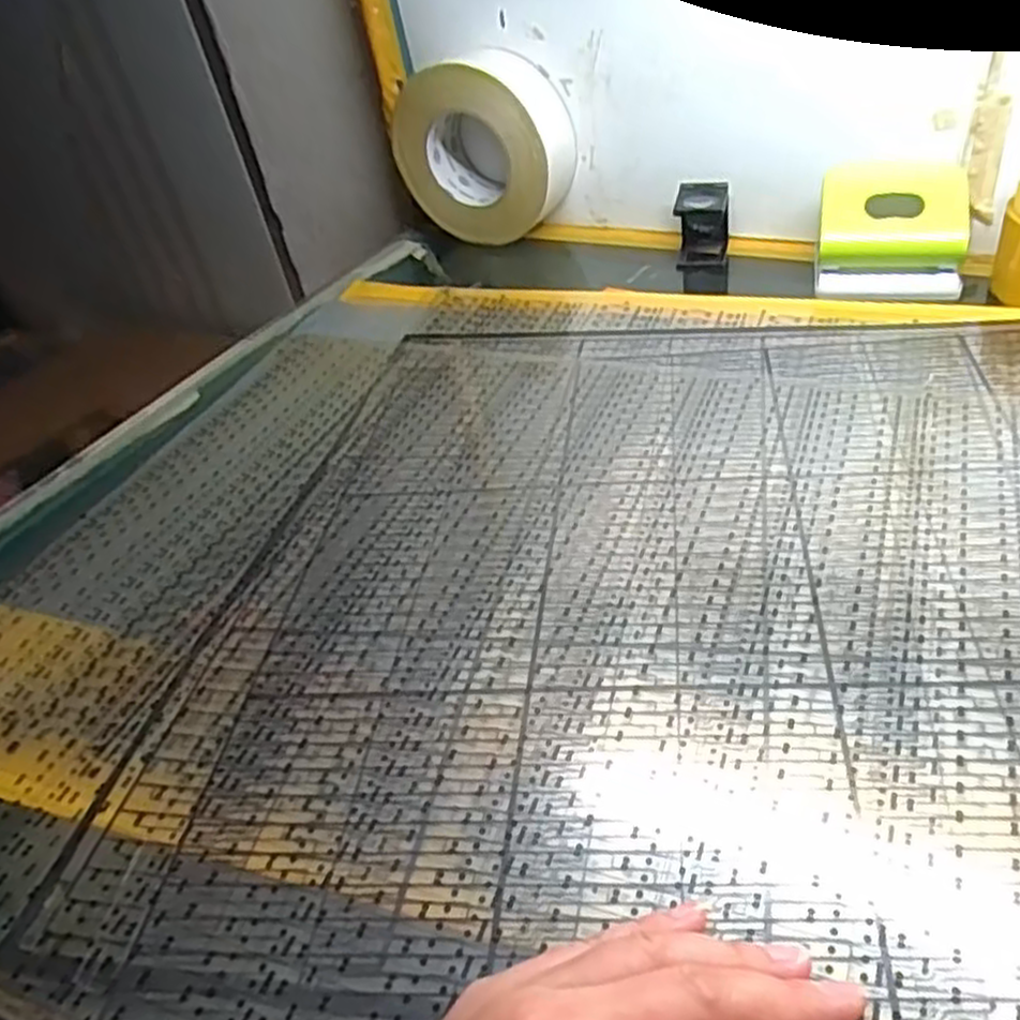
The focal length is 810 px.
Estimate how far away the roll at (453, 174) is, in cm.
69.0
